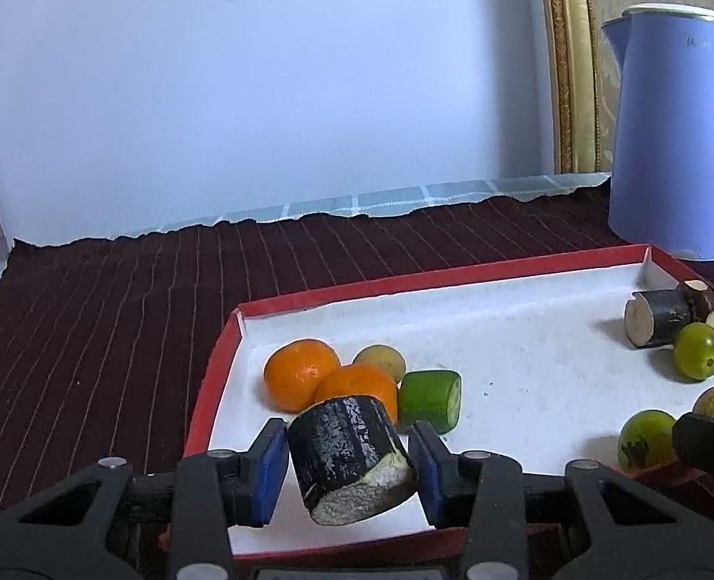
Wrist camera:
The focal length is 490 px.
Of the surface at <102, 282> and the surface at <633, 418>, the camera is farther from the surface at <102, 282>.
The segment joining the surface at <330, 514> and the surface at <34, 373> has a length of 33.4 centimetres.
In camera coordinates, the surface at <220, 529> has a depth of 7.1 centimetres.
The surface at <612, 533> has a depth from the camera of 6.4 centimetres.
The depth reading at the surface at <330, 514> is 12.3 centimetres.
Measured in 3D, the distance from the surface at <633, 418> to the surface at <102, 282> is 50.3 centimetres.
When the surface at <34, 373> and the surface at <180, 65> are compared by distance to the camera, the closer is the surface at <34, 373>.
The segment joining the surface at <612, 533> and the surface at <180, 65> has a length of 93.7 centimetres.
